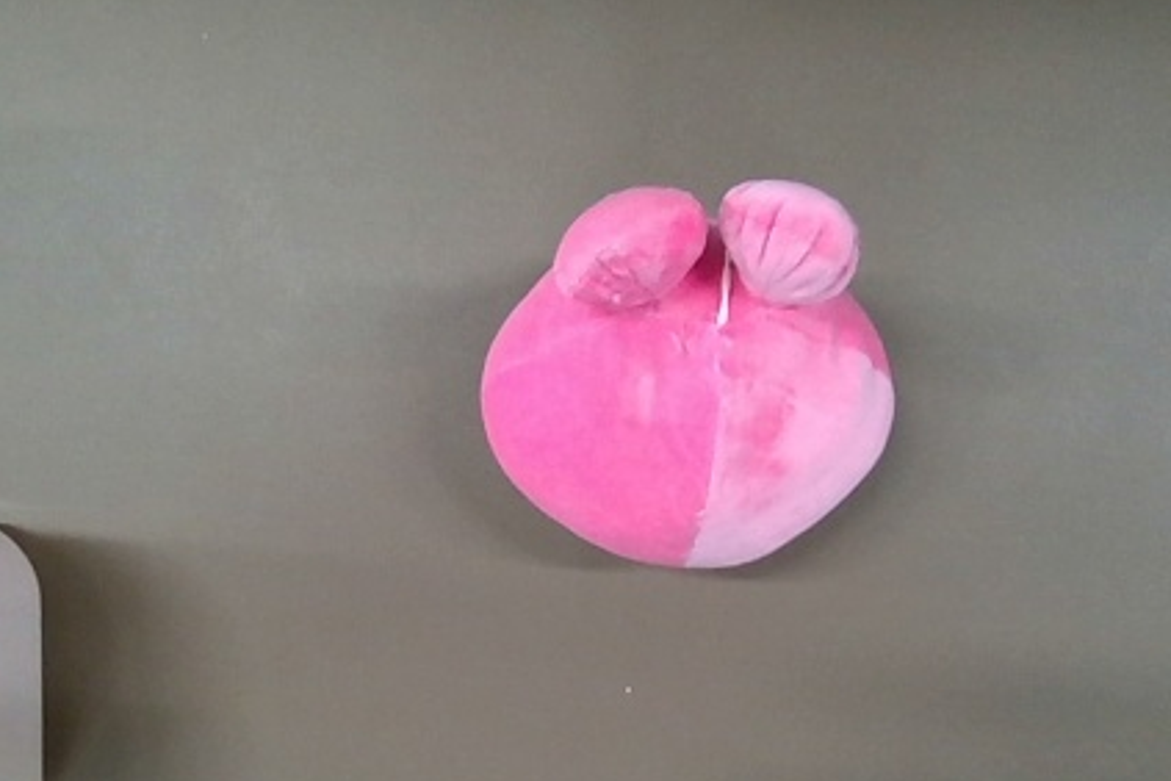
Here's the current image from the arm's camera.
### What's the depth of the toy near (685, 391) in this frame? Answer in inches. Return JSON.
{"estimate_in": 16.9}

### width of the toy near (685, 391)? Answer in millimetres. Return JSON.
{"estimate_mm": 181}

